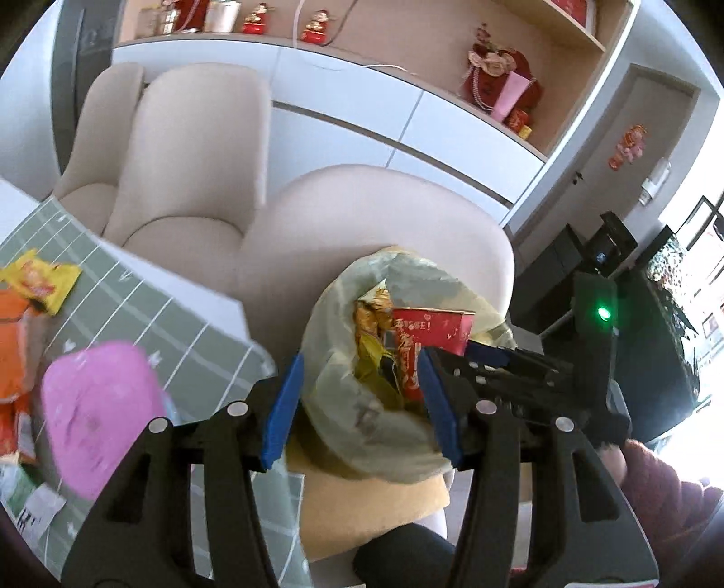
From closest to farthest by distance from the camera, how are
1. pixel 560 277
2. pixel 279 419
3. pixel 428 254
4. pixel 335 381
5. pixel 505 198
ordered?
pixel 279 419 < pixel 335 381 < pixel 428 254 < pixel 505 198 < pixel 560 277

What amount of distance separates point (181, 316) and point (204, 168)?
23.41 inches

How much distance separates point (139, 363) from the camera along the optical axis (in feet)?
0.349

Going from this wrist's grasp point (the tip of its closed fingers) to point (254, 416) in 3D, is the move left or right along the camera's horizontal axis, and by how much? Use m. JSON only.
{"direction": "left", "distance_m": 0.032}

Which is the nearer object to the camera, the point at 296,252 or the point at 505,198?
the point at 296,252

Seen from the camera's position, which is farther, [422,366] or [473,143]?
[473,143]

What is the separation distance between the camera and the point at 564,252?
52.43 inches

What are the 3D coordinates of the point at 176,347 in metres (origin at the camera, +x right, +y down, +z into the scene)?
(-0.158, 0.051, 0.199)

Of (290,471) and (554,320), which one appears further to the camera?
(554,320)

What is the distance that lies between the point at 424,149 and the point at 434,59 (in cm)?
40.8

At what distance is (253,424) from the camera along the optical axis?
7.3cm

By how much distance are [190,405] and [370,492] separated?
322 millimetres

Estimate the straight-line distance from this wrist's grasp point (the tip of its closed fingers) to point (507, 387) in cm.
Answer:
9.5

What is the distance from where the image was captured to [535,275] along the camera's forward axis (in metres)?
1.586

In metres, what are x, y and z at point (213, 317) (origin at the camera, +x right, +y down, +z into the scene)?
(-0.134, 0.026, 0.231)

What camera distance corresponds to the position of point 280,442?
0.079 meters

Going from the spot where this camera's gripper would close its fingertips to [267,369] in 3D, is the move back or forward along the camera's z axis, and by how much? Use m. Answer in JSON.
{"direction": "forward", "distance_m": 0.094}

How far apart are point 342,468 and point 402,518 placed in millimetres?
169

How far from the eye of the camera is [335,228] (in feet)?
0.898

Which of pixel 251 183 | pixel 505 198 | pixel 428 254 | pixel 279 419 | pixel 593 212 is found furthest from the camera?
pixel 593 212

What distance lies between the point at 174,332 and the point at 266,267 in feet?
0.356

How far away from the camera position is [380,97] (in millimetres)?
617

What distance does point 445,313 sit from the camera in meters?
0.231

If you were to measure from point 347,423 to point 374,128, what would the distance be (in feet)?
2.445

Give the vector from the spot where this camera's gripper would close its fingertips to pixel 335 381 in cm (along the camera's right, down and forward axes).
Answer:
(-1.7, 3.3, 6.3)

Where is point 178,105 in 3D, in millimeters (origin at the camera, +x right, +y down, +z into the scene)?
(-460, -464, 476)

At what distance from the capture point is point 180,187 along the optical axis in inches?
24.97
